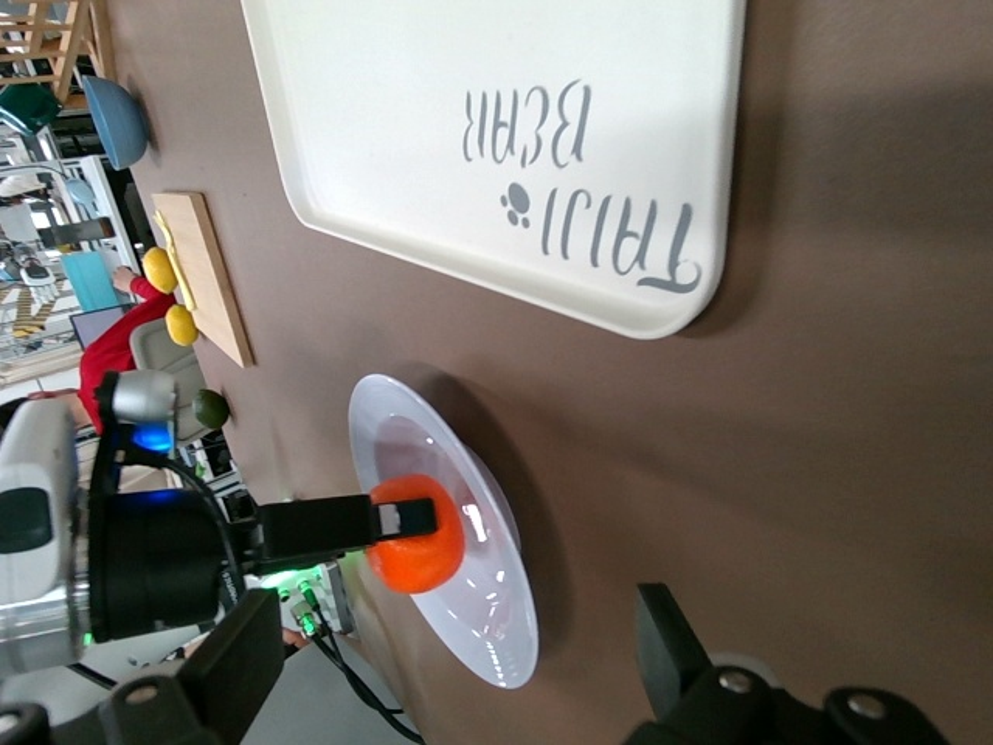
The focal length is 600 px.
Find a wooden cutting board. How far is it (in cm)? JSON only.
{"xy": [183, 208], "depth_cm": 80.0}
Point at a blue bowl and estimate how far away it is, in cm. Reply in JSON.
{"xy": [118, 117], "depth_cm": 86.9}
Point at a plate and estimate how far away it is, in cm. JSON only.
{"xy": [484, 616], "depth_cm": 40.3}
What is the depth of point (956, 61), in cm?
13.1
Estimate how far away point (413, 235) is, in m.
0.345
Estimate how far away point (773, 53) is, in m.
0.160
